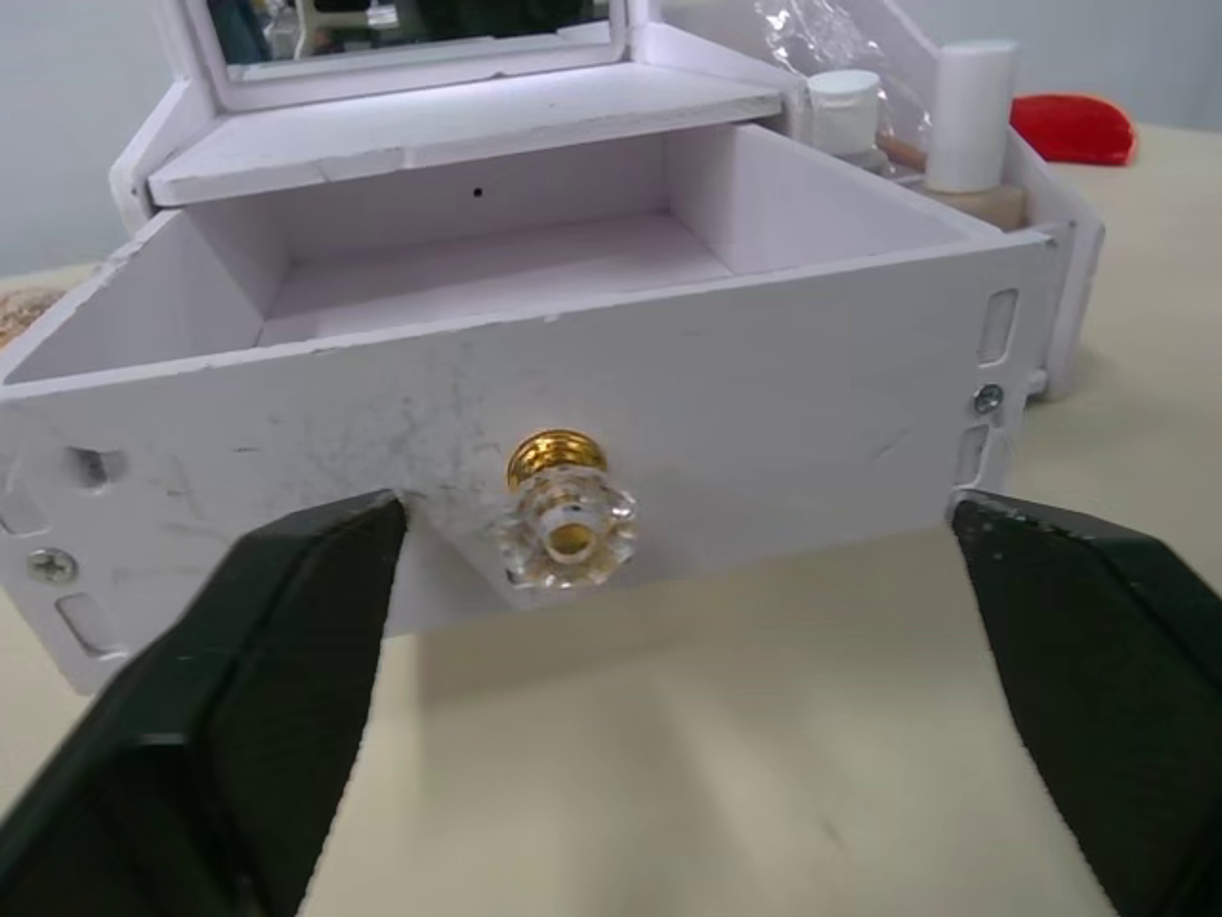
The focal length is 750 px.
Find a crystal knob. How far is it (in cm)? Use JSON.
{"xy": [566, 533], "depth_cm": 10.3}
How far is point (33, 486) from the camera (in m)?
0.098
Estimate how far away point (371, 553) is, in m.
0.084
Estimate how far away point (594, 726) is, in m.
0.184
